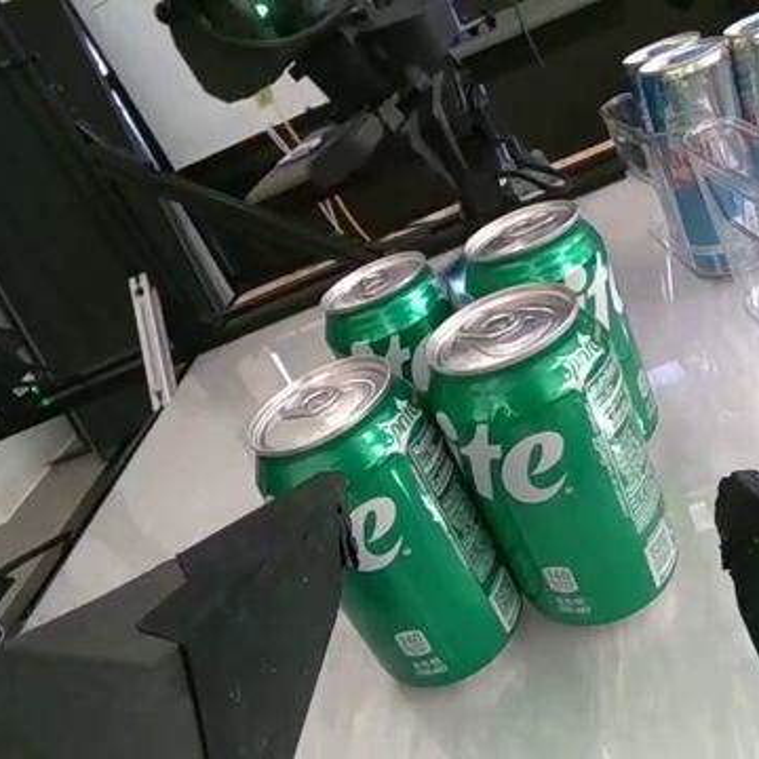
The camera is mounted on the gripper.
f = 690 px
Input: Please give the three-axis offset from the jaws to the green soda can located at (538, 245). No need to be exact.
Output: right 2 centimeters, then up 1 centimeter, then forward 19 centimeters
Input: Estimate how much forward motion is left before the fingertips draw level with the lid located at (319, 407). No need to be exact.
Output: 11 centimeters
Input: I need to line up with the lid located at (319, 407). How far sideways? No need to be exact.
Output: left 6 centimeters
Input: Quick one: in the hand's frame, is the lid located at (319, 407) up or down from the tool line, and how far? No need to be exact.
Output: down 3 centimeters
